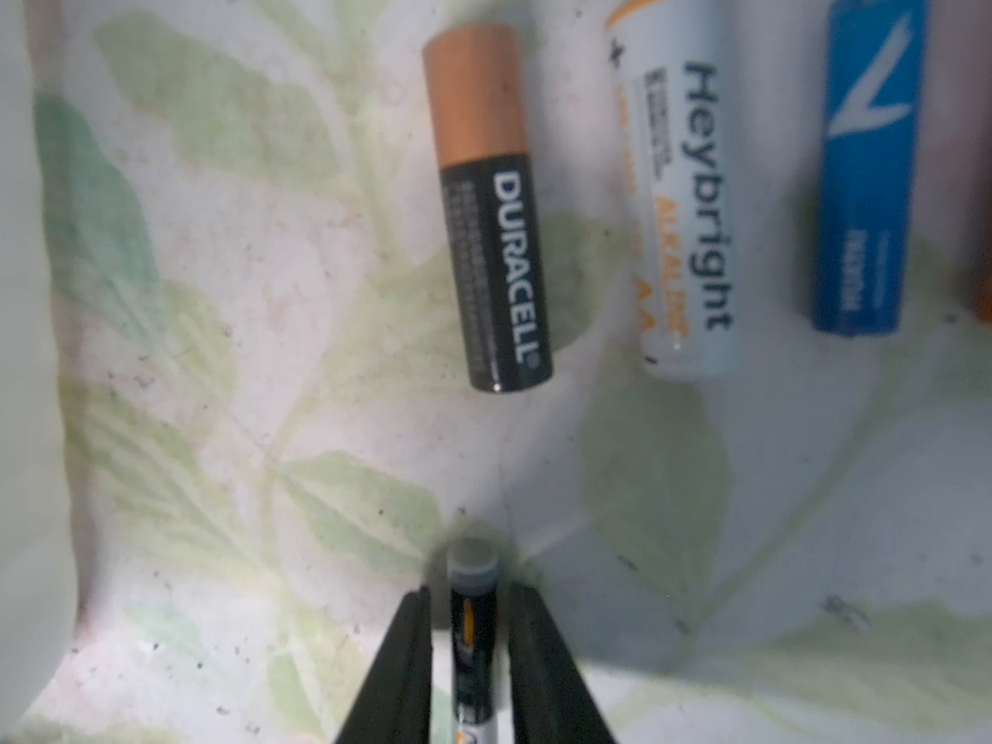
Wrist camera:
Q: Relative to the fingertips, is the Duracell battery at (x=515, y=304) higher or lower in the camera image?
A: In the camera image, the Duracell battery at (x=515, y=304) appears higher than the fingertips.
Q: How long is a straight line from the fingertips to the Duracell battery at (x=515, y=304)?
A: The Duracell battery at (x=515, y=304) is 6.2 centimeters away.
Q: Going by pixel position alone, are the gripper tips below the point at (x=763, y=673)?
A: No.
